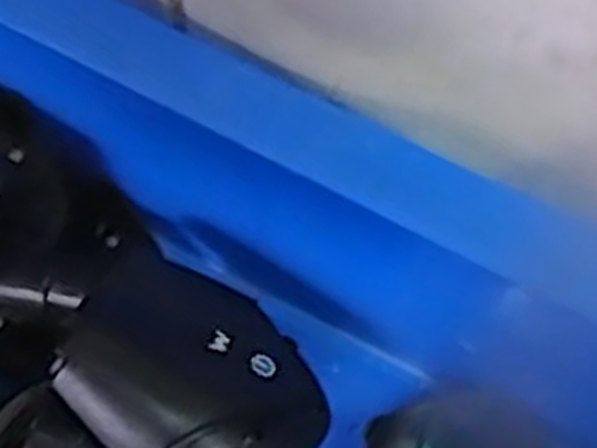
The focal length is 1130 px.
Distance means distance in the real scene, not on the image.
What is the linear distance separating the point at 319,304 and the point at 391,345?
0.070 feet

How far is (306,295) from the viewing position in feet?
0.938

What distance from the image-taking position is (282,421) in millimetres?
249

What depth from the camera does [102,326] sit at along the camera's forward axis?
9.62 inches

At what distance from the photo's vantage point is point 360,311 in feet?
0.922

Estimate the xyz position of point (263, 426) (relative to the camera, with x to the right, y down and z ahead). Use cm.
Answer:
(-0.7, 4.4, 24.5)

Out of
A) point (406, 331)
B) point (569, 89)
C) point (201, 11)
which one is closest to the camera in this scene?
point (569, 89)

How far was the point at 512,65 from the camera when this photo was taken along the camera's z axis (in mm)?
221

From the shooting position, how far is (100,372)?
0.782ft

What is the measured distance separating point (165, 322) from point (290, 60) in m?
0.064

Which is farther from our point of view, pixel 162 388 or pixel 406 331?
pixel 406 331

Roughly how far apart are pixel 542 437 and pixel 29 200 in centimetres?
13.3

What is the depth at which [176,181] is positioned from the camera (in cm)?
28.3

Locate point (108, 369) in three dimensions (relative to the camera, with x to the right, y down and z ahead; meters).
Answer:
(-0.040, 0.030, 0.239)

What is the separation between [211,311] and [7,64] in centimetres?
8.0

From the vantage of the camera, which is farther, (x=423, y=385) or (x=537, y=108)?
(x=423, y=385)

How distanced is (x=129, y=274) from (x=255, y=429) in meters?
0.045

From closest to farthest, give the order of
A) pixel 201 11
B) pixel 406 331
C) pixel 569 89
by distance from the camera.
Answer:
1. pixel 569 89
2. pixel 201 11
3. pixel 406 331

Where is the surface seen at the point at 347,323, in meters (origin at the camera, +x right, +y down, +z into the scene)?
(0.012, 0.025, 0.284)

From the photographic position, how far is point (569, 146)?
0.728ft

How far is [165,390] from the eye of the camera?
241 millimetres

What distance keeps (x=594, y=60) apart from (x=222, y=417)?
0.349 ft
